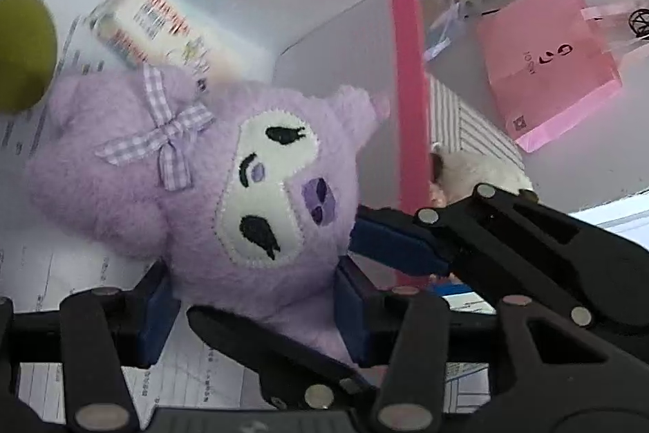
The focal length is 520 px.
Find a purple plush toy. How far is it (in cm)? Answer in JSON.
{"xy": [238, 185], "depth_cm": 13.9}
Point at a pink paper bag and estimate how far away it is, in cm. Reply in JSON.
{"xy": [552, 66], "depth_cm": 90.6}
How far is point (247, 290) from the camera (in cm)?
13.8
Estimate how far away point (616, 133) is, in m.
0.811
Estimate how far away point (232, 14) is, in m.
0.286
